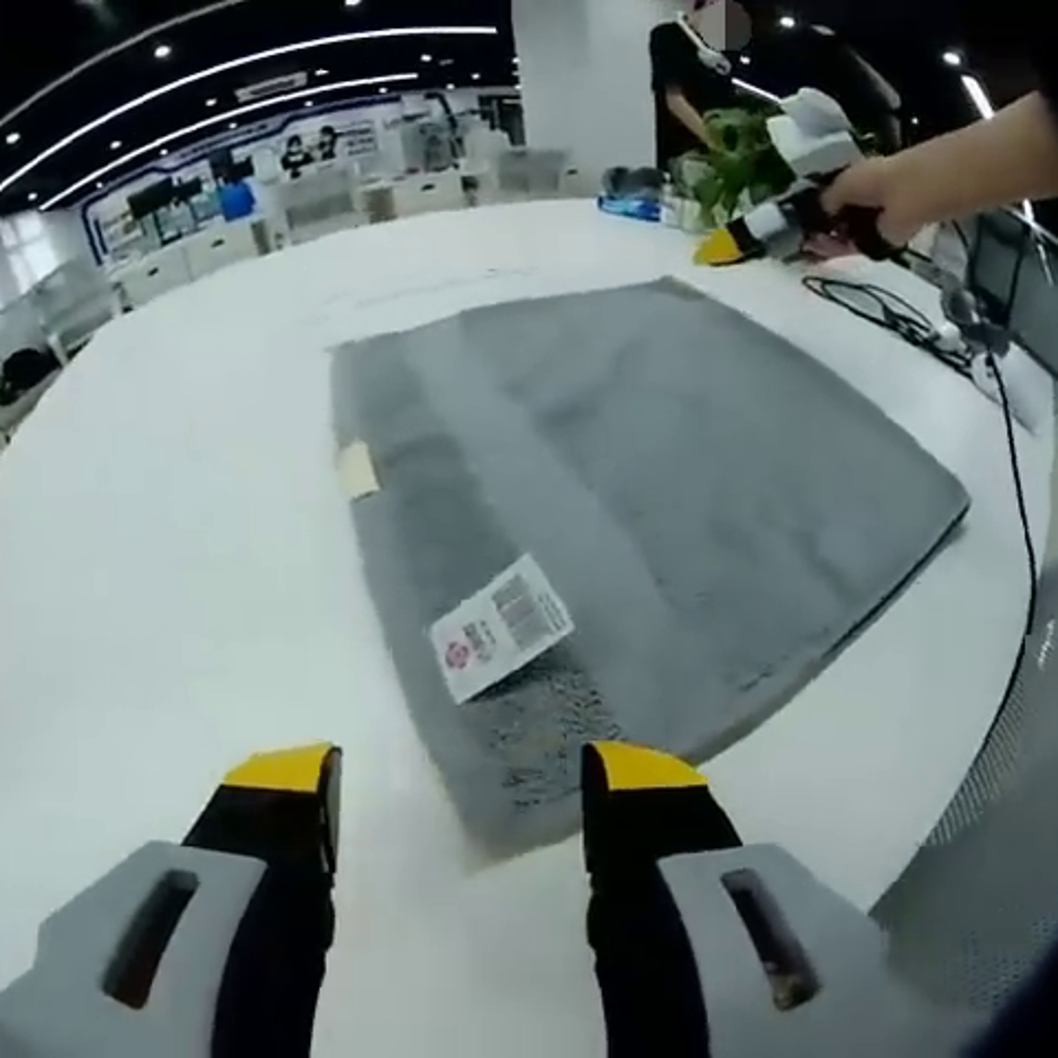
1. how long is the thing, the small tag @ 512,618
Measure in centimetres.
4.9 cm.
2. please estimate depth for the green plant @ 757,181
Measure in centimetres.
46.4 cm.
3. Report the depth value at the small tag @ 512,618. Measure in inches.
6.5 in.
